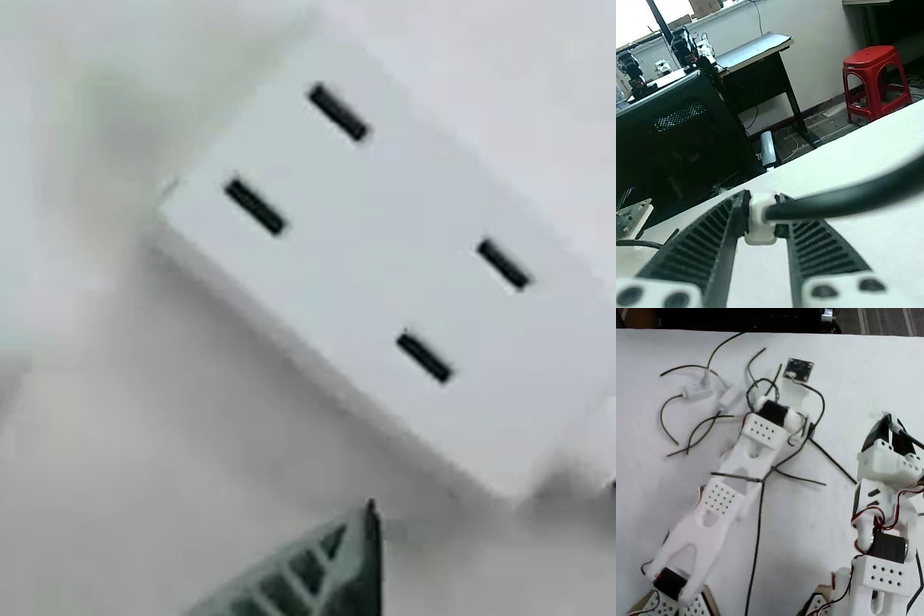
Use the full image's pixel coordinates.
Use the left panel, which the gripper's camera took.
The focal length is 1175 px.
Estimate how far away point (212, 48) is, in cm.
14.1
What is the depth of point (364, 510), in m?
0.127
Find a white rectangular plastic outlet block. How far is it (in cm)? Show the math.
Position in the image: (397, 296)
Edge pixels: (223, 113), (613, 480)
Apparent span = √((613 - 223)² + (480 - 113)²) = 536 px
Actual span ≈ 5.9 cm
Distance from the camera = focal length × actual span / apparent span = 1175 × 5.9 / 536 = 12.9 cm
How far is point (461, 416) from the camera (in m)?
0.121
